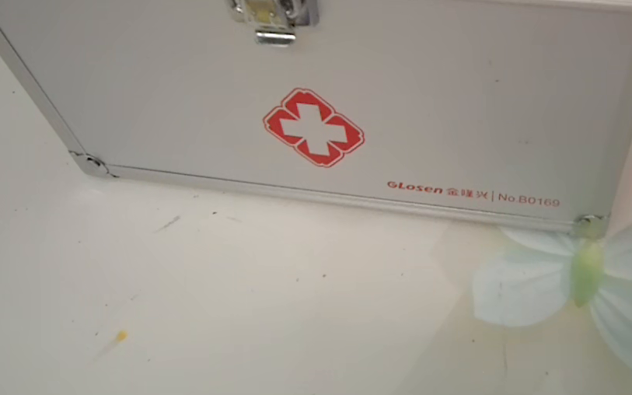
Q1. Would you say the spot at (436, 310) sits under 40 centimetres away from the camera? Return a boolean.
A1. True

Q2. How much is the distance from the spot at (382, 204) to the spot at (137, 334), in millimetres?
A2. 105

